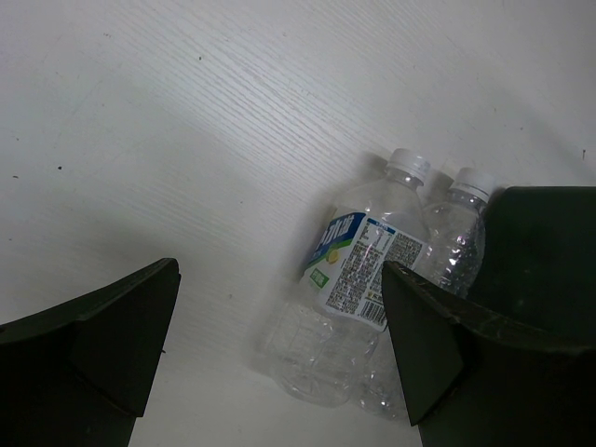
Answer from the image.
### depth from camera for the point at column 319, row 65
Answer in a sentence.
In this image, the depth of the point at column 319, row 65 is roughly 27.9 centimetres.

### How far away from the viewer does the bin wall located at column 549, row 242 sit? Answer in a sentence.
Relative to the camera, the bin wall located at column 549, row 242 sits at a depth of 27.6 centimetres.

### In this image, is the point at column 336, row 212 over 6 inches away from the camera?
yes

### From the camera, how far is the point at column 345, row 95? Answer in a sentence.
Relative to the camera, the point at column 345, row 95 sits at a depth of 28.9 centimetres.

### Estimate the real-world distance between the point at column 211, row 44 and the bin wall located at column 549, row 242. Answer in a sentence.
The Euclidean distance from the point at column 211, row 44 to the bin wall located at column 549, row 242 measures 29.0 centimetres.

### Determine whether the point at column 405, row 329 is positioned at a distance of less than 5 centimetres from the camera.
no

